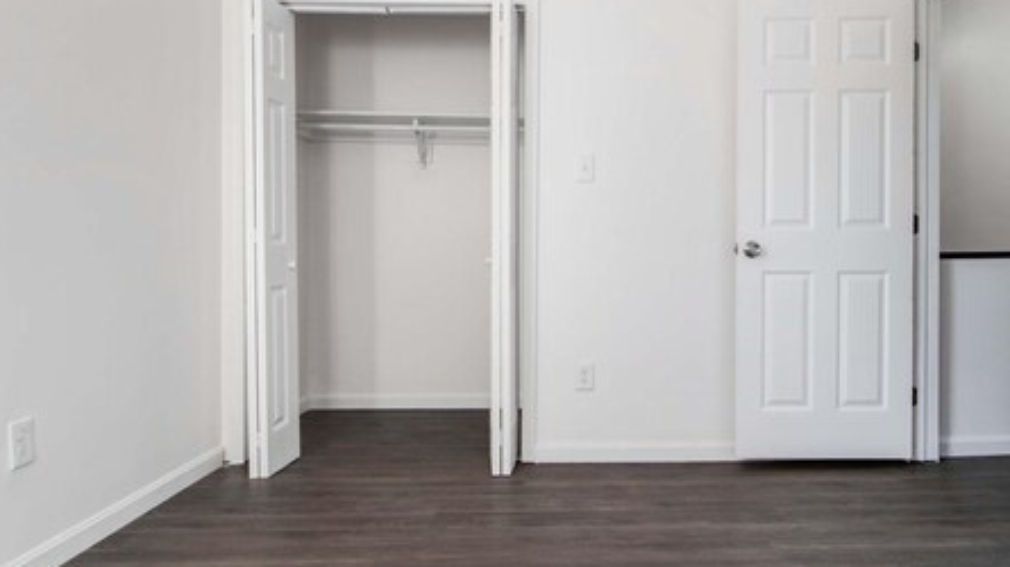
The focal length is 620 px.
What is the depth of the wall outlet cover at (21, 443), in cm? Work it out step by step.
Edge pixels: (19, 418), (21, 469)
Actual span ~ 14.4 cm
Apparent span = sqrt((21 - 19)**2 + (469 - 418)**2) = 51 px
Depth = focal length * actual span / apparent span = 620 * 14.4 / 51 = 175.1 cm
